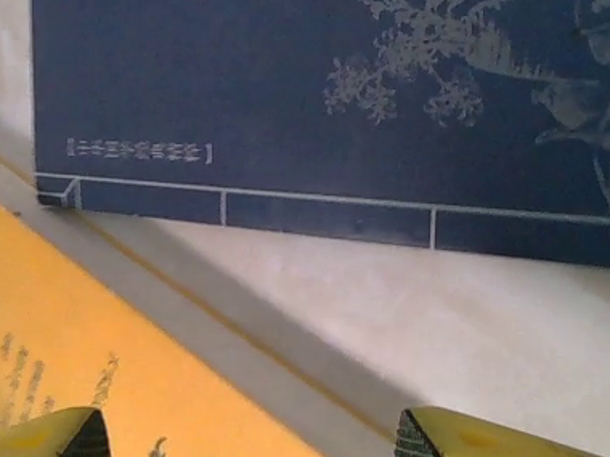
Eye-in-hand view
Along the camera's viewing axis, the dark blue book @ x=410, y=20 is 12 cm out.
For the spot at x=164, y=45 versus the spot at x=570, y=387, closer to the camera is the spot at x=570, y=387.
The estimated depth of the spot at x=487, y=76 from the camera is 11 cm.
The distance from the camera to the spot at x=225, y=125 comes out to 14 cm.
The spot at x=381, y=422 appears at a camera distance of 15 cm.
